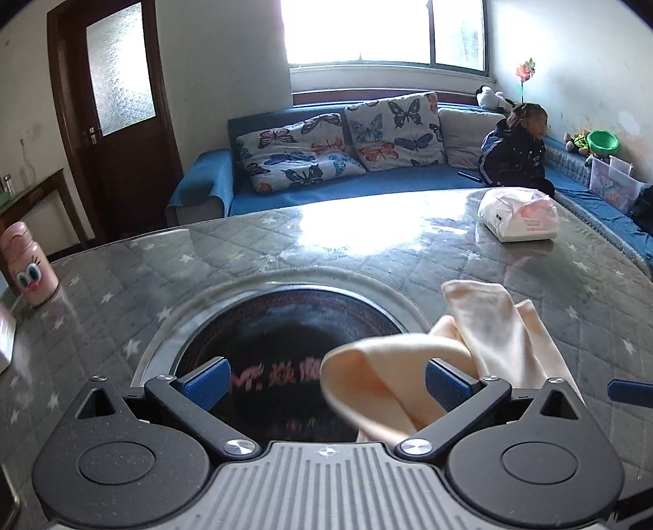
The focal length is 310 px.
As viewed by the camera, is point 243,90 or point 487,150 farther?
point 243,90

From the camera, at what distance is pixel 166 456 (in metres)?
0.05

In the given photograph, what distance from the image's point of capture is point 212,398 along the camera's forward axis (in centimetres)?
11.5

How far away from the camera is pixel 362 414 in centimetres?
16.2

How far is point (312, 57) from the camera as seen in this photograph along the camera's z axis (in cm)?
201.8

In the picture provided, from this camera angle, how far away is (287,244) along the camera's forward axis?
427 mm

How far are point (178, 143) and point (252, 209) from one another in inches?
35.70

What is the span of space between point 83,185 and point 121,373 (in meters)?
2.21

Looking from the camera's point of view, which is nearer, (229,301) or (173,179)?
(229,301)

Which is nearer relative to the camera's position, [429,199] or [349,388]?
[349,388]

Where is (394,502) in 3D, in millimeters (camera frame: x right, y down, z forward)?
(12, 39, 43)

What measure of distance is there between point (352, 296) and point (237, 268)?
160 millimetres

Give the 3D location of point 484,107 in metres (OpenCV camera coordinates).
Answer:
(1.191, -1.369, 1.786)

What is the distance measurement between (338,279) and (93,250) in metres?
0.52

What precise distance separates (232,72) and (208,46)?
251 mm

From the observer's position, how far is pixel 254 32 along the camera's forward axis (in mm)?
1309

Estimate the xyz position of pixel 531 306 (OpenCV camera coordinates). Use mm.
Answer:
(213, 20, 266)

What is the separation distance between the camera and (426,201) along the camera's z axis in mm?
515

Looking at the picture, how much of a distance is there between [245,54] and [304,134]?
68.7 cm

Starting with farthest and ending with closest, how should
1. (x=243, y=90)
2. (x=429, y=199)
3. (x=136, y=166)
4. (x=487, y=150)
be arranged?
(x=136, y=166), (x=243, y=90), (x=487, y=150), (x=429, y=199)

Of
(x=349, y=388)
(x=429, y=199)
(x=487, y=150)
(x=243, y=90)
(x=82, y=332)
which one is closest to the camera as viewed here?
(x=349, y=388)

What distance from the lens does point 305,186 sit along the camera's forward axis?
56.99 inches

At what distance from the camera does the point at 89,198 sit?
1.65 m
